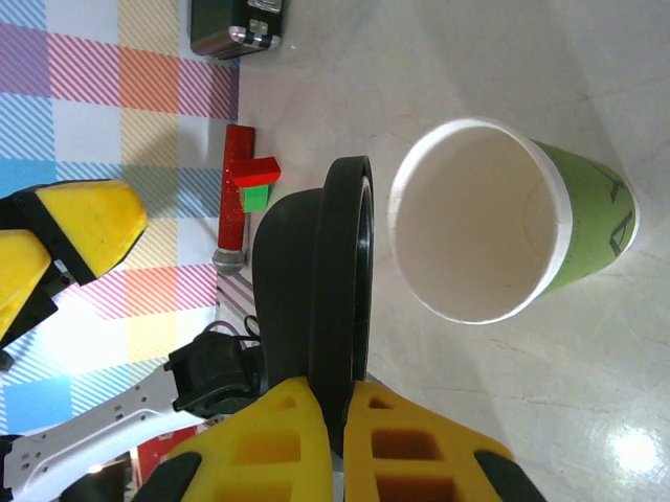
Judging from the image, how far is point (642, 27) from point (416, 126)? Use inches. Approximately 6.2 in
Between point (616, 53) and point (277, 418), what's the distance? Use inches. Approximately 10.1 in
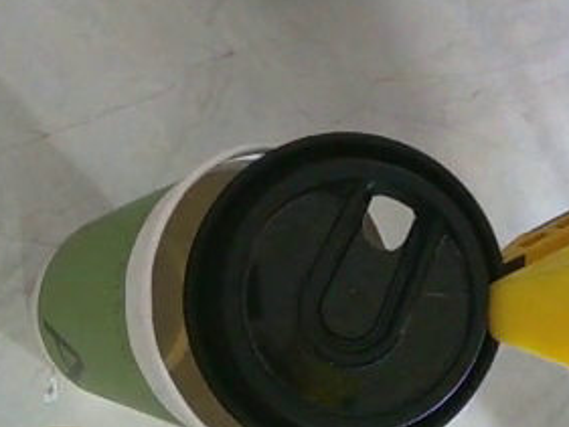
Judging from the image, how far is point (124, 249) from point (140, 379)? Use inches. Approximately 1.4 in
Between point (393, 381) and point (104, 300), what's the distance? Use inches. Approximately 3.2 in
